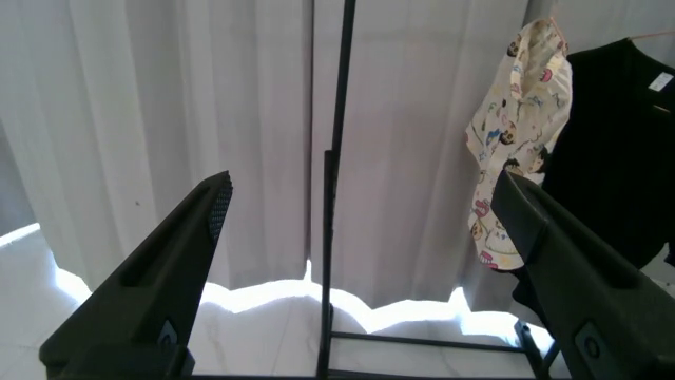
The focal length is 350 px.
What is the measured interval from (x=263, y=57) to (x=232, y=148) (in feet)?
0.972

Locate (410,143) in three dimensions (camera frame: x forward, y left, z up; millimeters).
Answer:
(1024, -225, 144)

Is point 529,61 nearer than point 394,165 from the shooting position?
Yes

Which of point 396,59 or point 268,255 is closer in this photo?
point 396,59

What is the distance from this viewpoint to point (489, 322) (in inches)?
48.46

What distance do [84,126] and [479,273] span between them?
1347mm

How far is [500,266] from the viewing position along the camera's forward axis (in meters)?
0.682

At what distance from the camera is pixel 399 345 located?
1142 millimetres

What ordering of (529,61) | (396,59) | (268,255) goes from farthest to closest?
1. (268,255)
2. (396,59)
3. (529,61)

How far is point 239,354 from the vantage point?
106.8 centimetres

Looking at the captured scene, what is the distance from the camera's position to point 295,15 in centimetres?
87.7

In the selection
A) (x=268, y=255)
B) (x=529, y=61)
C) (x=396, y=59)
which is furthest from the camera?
(x=268, y=255)

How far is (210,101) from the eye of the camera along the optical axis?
99.0 centimetres

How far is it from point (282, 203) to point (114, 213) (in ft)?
1.830

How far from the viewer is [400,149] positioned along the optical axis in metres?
1.033

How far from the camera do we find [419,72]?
93.0 centimetres

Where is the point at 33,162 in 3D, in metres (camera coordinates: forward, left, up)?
(1.065, 0.943, 0.092)

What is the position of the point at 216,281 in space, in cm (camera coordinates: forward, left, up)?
(126.2, 43.5, -33.0)

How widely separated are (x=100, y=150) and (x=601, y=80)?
4.298ft

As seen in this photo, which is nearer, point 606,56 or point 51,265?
point 606,56

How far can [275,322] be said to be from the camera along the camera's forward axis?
116.3 cm

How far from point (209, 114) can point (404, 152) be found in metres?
0.589

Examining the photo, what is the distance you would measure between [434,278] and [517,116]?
74.9 cm
